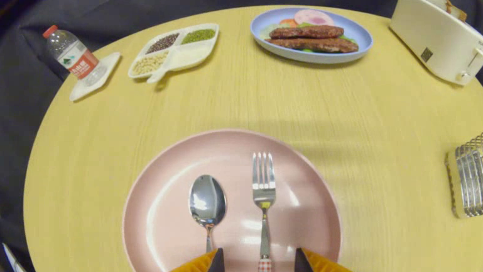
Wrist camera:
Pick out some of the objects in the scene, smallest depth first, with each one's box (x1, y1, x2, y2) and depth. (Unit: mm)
- grilled meat: [266, 38, 359, 53]; 219 mm
- grilled meat: [269, 25, 344, 39]; 228 mm
- white divided tray: [128, 23, 219, 83]; 256 mm
- blue plate: [251, 8, 373, 64]; 267 mm

